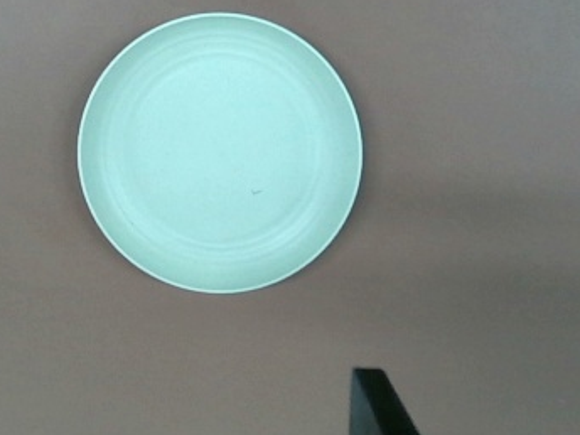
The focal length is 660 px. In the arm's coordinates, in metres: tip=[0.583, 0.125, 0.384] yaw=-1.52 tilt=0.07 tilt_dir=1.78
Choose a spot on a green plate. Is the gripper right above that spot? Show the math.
Green plate: at (221, 152)
Going straight down, the gripper lands at: (220, 157)
Offset right in the image: about 0.001 m
Offset up in the image: about 0.004 m
Image right, in the arm's axes = (cos(yaw), sin(yaw)) = (cos(-1.52), sin(-1.52)) = (0.051, -0.999)
Image up, in the arm's axes = (-sin(yaw), cos(yaw)) = (0.999, 0.051)
Move = offset right * image right + offset up * image up = 0.001 * (0.051, -0.999) + 0.004 * (0.999, 0.051) = (0.004, -0.001) m
Goal = tip + move = (0.583, 0.125) + (0.004, -0.001) = (0.587, 0.124) m
Distance to move = sqrt(0.004^2 + (-0.001)^2) = 0.004 m
Lined up (within 0.02 m)? 0.004 < 0.02, so yes
